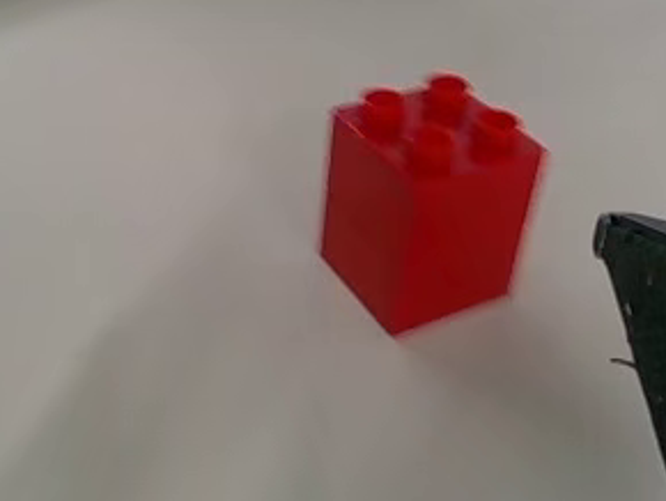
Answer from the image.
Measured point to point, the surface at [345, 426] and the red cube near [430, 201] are 4.3 cm apart.
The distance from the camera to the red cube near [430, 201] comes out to 16.5 cm.
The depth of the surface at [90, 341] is 17.3 cm.
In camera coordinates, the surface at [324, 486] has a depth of 15.1 cm.
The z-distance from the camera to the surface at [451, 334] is 18.3 cm.
